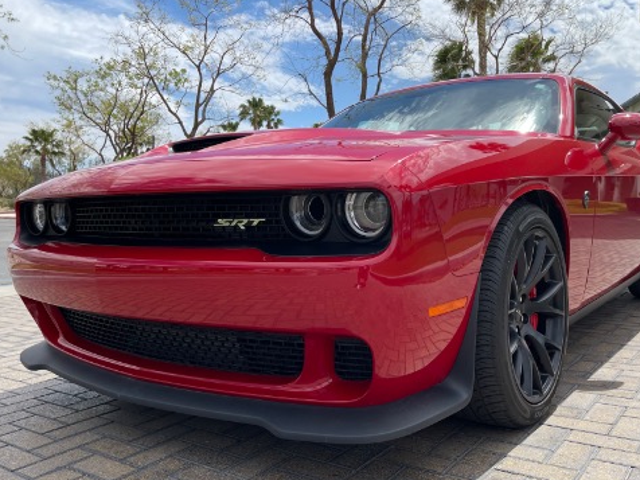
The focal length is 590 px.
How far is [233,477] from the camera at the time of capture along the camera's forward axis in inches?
75.6

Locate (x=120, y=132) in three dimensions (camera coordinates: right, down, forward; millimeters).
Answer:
(-10655, -5748, 31805)

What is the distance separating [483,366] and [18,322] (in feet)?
13.1

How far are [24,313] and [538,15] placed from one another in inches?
841

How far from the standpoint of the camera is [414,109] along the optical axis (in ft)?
10.3

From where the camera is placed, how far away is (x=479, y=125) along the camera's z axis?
272cm

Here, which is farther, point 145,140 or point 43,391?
point 145,140

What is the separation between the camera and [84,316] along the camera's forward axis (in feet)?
7.83

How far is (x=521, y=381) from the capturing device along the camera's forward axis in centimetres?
217

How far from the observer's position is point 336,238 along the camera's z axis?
168 cm

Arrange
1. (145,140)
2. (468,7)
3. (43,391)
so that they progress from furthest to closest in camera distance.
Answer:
(145,140), (468,7), (43,391)

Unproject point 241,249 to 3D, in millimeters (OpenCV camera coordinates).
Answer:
(-229, 27, 1736)

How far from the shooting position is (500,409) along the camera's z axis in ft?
6.66

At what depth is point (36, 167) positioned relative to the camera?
55.2 meters

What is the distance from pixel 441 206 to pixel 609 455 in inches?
42.6

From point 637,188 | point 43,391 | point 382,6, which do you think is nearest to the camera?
point 43,391

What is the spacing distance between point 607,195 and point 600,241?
0.24m

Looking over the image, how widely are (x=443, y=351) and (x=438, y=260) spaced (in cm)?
31

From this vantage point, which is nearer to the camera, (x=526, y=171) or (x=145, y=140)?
(x=526, y=171)

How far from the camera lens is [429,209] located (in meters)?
1.64

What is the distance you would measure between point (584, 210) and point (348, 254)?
1.55 m

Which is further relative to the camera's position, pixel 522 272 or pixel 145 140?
pixel 145 140

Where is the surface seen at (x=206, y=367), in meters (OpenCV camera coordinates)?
(-0.37, 0.42, 1.95)
